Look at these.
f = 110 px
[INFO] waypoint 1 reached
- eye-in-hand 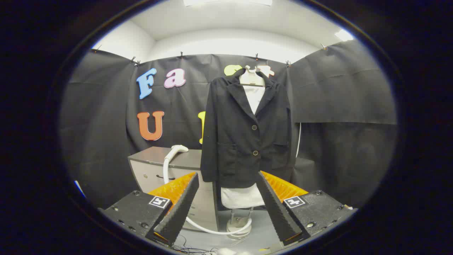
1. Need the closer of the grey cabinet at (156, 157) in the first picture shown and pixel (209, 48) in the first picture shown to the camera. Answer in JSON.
{"estimate": "grey cabinet at (156, 157) in the first picture shown"}
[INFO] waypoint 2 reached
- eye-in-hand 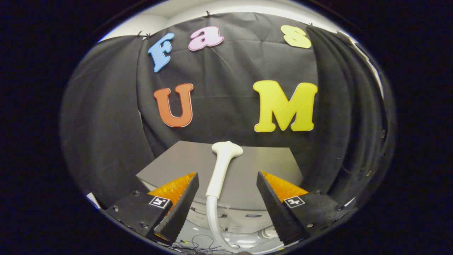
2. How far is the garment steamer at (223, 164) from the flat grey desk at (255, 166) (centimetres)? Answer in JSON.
{"estimate_cm": 11}
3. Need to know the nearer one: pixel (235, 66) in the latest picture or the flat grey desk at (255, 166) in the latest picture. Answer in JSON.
{"estimate": "flat grey desk at (255, 166) in the latest picture"}
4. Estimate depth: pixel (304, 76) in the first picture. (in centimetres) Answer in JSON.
{"estimate_cm": 77}
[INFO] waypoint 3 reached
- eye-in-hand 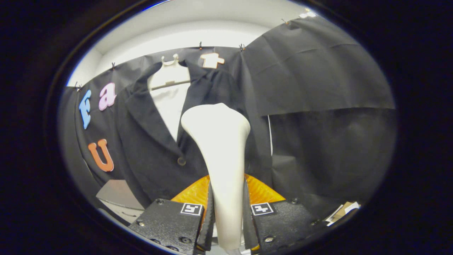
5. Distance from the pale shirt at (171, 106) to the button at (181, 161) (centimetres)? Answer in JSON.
{"estimate_cm": 16}
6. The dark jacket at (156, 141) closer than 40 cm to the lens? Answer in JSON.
{"estimate": true}
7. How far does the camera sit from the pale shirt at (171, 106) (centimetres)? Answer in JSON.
{"estimate_cm": 26}
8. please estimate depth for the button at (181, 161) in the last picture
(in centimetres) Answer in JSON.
{"estimate_cm": 24}
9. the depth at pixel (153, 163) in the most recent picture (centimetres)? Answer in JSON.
{"estimate_cm": 22}
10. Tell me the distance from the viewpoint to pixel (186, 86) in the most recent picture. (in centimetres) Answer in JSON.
{"estimate_cm": 28}
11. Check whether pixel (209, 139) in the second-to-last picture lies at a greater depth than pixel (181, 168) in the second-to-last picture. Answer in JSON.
{"estimate": true}
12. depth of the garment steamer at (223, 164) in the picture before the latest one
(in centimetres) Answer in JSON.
{"estimate_cm": 30}
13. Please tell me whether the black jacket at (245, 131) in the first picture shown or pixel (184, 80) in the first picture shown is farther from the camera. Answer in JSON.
{"estimate": "pixel (184, 80) in the first picture shown"}
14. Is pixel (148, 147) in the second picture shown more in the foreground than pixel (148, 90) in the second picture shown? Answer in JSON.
{"estimate": false}
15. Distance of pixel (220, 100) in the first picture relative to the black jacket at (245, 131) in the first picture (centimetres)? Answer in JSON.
{"estimate_cm": 19}
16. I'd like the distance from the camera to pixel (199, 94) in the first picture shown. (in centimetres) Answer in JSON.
{"estimate_cm": 91}
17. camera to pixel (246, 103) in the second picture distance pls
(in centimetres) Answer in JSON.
{"estimate_cm": 57}
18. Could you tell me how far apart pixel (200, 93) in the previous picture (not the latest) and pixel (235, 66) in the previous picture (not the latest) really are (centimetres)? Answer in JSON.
{"estimate_cm": 25}
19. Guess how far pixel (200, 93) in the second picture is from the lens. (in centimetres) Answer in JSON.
{"estimate_cm": 57}
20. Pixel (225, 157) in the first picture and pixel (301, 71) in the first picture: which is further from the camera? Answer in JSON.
{"estimate": "pixel (301, 71) in the first picture"}
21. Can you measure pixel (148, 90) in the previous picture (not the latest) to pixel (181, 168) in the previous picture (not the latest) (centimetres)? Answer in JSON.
{"estimate_cm": 64}
